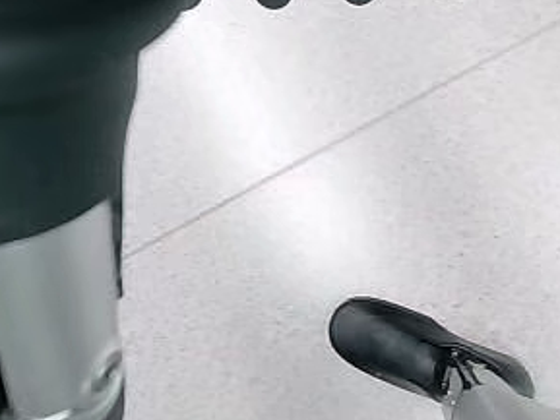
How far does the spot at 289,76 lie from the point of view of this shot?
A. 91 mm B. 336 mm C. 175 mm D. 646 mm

D. 646 mm

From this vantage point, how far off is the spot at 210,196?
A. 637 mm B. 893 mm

A. 637 mm

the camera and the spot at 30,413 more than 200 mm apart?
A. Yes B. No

B. No

